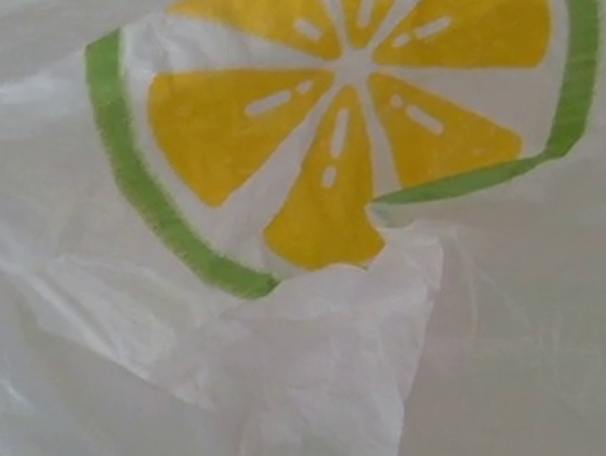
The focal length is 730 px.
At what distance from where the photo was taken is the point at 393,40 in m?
0.286

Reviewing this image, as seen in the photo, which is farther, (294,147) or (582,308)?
(294,147)

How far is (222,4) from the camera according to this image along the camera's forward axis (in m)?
0.314

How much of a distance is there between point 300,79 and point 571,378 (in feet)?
0.513

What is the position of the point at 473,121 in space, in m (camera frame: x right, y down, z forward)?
(0.064, -0.039, 0.271)

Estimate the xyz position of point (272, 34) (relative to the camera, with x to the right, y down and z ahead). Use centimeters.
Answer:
(-1.2, -8.0, 30.5)

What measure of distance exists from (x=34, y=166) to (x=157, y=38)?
2.97 inches

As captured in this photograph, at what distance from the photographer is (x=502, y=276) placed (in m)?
0.249

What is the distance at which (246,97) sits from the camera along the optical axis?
307 millimetres

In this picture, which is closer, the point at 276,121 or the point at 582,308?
the point at 582,308

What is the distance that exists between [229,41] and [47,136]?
0.089m

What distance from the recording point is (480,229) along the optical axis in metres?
0.253

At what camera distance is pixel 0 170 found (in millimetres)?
317

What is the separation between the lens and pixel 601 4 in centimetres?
24.3

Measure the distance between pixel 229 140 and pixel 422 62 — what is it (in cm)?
8.5

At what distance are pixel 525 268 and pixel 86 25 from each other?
0.221 meters

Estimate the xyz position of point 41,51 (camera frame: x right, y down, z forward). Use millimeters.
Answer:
(-117, -79, 336)

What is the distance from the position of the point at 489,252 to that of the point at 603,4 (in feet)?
0.301

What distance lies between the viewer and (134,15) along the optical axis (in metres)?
0.329

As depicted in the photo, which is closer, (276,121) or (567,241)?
(567,241)

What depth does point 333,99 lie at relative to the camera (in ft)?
0.972
